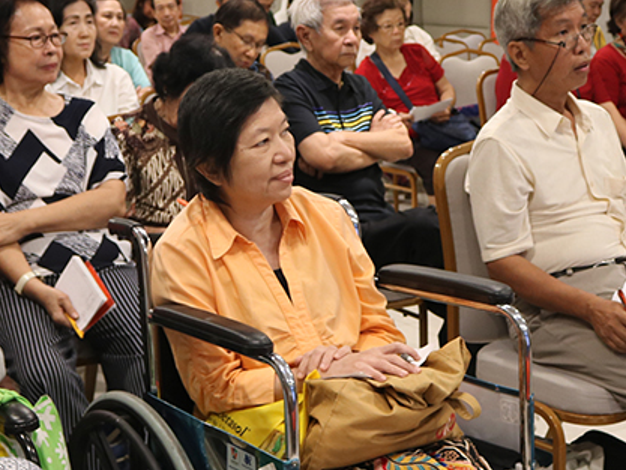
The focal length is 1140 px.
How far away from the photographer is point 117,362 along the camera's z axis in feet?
8.94

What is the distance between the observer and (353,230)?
93.1 inches

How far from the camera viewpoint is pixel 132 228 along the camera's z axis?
2.37 m

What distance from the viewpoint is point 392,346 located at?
7.16 feet

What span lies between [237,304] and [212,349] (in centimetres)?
13

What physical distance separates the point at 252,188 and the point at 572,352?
0.91 m

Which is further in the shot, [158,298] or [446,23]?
[446,23]

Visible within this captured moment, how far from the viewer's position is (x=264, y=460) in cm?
193

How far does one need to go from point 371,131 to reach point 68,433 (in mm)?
1365

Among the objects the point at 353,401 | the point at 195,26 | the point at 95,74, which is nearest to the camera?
the point at 353,401

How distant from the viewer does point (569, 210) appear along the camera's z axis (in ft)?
9.01

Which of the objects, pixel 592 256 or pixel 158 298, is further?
pixel 592 256

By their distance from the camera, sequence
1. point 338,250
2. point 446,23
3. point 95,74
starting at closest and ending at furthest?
point 338,250, point 95,74, point 446,23

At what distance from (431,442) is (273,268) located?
0.47 m

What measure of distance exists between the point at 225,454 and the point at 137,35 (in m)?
7.06

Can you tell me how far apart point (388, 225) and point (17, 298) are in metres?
1.19

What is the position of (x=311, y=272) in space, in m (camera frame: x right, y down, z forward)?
(0.00, 0.07, 2.27)

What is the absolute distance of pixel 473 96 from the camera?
593 cm

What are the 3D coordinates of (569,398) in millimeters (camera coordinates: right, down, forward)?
(561, 358, 2595)

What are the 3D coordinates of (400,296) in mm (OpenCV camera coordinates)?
(234, 166, 3155)

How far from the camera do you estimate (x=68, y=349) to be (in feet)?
8.65

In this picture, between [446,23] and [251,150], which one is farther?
[446,23]

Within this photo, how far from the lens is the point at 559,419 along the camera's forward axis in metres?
2.42
